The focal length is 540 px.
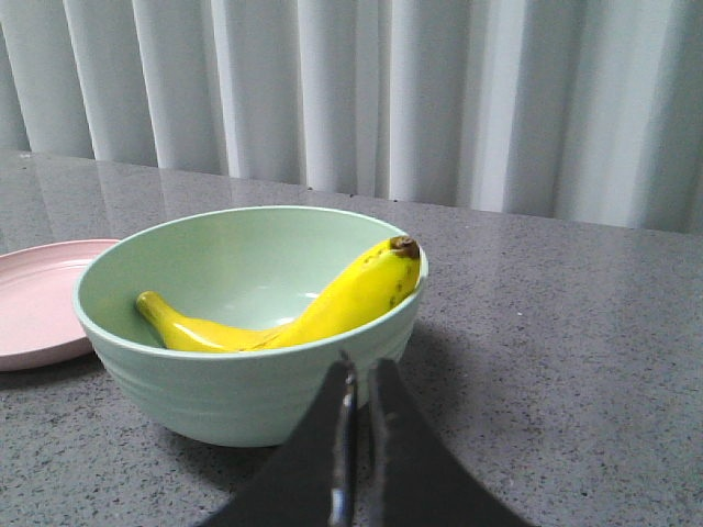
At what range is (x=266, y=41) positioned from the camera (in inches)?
29.67

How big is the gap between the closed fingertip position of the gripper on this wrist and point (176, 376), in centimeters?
14.3

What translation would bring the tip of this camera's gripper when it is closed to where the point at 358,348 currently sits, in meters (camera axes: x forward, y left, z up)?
(0.132, -0.001, -0.013)

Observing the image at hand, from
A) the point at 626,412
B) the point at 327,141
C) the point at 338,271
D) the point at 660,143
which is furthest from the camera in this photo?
the point at 327,141

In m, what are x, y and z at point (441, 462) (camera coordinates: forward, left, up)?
(0.075, -0.012, -0.029)

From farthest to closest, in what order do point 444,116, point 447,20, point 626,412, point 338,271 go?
point 444,116 → point 447,20 → point 338,271 → point 626,412

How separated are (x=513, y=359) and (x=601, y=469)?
0.10m

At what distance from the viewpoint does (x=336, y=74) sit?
28.47 inches

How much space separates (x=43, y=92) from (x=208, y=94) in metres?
0.34

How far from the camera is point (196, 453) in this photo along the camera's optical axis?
1.001 feet

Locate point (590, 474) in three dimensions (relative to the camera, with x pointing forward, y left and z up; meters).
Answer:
(0.290, -0.125, -0.119)

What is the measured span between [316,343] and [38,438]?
200 mm

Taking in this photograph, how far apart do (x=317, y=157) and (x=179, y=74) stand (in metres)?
0.27

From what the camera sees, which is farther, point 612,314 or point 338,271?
point 612,314

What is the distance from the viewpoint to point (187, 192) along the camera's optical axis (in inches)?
30.37

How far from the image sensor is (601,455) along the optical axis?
303 mm

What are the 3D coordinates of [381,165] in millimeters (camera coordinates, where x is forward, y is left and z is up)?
(759, -37, 123)

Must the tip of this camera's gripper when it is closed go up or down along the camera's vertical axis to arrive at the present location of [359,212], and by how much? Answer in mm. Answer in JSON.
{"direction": "up", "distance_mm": 83}

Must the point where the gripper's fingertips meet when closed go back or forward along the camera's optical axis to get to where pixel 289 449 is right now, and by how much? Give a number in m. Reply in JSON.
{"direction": "back", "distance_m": 0.037}

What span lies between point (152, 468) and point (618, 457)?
25.7cm

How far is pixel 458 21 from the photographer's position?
647 millimetres

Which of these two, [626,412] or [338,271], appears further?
[338,271]

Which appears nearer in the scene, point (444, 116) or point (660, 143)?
point (660, 143)

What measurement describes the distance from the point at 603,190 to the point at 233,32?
0.53 meters

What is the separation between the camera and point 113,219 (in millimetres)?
674

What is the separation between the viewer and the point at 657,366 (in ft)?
1.25

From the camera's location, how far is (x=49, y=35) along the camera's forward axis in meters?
0.92
